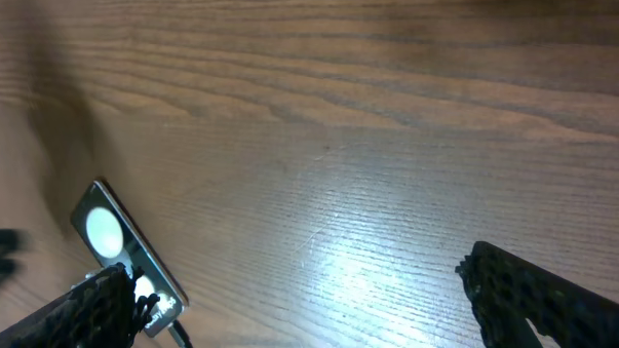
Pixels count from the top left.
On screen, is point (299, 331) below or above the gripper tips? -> Below.
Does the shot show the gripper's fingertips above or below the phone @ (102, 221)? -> Below.
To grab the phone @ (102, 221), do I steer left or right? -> Left.
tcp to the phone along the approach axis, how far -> 217 mm.
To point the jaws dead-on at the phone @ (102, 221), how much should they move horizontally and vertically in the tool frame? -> Left: 196 mm, down: 130 mm.
